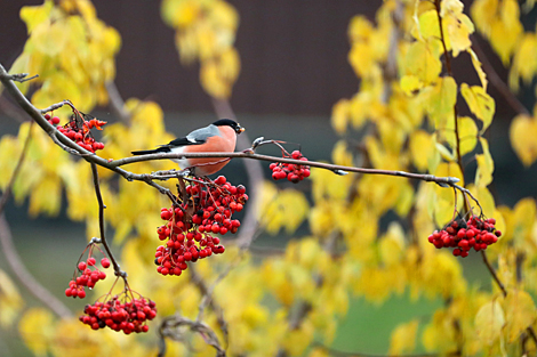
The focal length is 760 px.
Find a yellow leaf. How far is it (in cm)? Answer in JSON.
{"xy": [483, 165], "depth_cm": 107.4}
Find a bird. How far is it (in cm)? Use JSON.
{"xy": [202, 144], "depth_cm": 98.9}
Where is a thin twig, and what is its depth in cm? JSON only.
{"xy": [102, 225], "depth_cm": 86.9}
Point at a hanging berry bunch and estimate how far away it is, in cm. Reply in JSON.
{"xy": [198, 222], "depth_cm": 87.5}
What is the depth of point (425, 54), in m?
1.042
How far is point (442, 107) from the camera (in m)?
1.050
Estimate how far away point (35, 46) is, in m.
1.174
